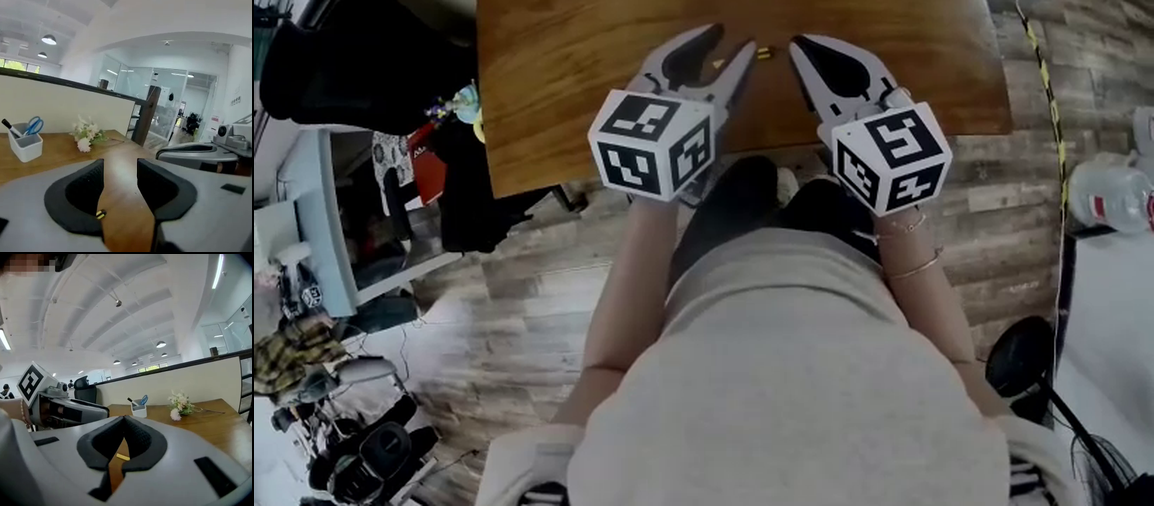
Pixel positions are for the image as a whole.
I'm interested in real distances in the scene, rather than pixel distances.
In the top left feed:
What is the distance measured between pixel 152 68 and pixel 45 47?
5658 millimetres

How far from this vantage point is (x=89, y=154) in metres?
0.42

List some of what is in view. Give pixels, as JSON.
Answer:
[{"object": "low partition wall", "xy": [7, 96]}]

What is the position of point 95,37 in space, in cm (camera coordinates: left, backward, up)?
(86.9, -216.9, 257.2)

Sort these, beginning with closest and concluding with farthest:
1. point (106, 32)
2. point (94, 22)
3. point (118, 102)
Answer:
1. point (118, 102)
2. point (106, 32)
3. point (94, 22)

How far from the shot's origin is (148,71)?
133.31 inches

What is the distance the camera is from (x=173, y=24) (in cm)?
98.6

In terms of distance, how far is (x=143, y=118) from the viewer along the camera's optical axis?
154.8 cm

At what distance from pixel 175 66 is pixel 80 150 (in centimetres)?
353.4

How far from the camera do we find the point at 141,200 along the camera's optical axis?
277 mm

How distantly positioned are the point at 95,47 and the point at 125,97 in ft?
8.23

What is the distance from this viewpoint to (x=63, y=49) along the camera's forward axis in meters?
3.99

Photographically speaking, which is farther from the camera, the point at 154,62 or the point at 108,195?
the point at 154,62

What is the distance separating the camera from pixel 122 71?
3.75m

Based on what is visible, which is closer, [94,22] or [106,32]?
[106,32]

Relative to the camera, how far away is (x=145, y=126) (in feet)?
5.29

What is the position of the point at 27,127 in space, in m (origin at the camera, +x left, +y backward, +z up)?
(0.368, -0.284, -0.022)

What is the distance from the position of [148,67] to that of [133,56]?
34.28 inches
